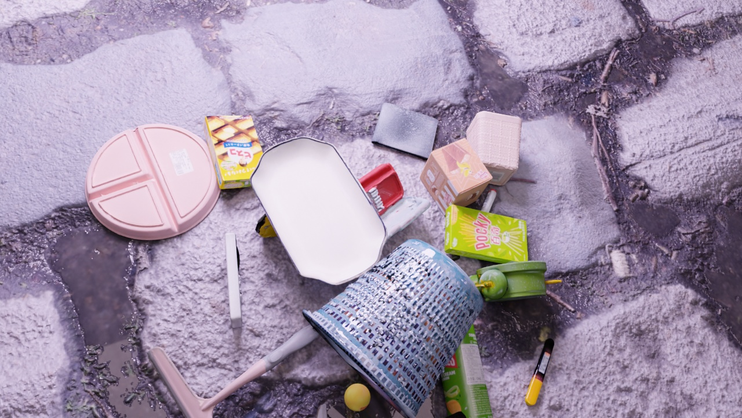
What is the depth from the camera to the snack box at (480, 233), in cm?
96.1
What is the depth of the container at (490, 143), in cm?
102.6
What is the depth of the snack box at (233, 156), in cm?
96.1
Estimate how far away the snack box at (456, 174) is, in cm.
98.3
